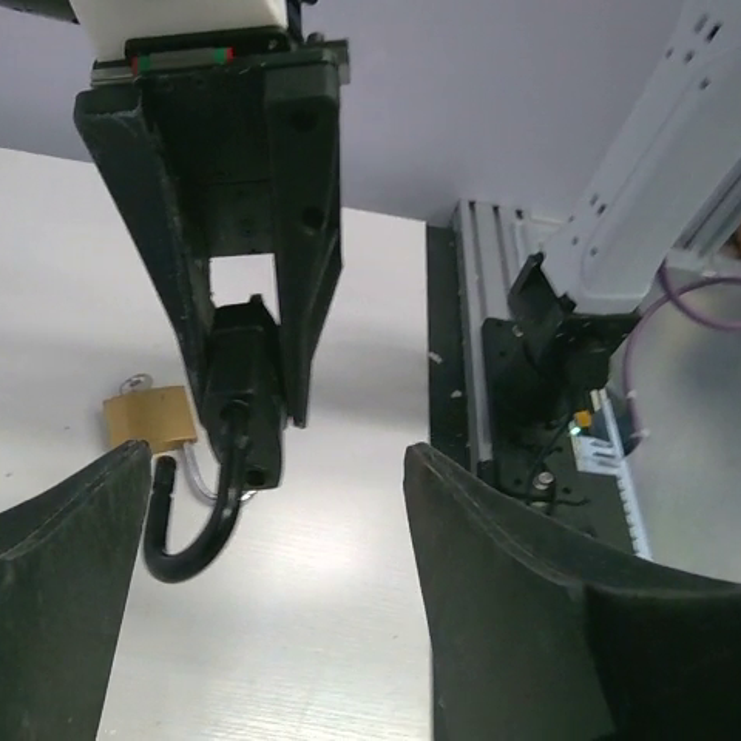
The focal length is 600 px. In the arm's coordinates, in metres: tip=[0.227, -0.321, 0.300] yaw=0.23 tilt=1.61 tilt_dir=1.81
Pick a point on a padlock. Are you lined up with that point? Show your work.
Padlock: pixel (247, 392)
Where the gripper would land, going straight down: (235, 723)
Offset right in the image ≈ -0.007 m
Offset up in the image ≈ 0.041 m
Image right, in the arm's axes = (cos(yaw), sin(yaw)) = (cos(0.23), sin(0.23)) = (0.974, 0.228)
Image up, in the arm's axes = (-sin(yaw), cos(yaw)) = (-0.228, 0.974)
Move = offset right · image right + offset up · image up = -0.007 · (0.974, 0.228) + 0.041 · (-0.228, 0.974) = (-0.016, 0.038) m
Target = tip + move = (0.227, -0.321) + (-0.016, 0.038) = (0.211, -0.283) m
Length of the move = √((-0.016)² + 0.038²) = 0.041 m
Lined up (within 0.02 m)? 0.041 ≥ 0.02, so no
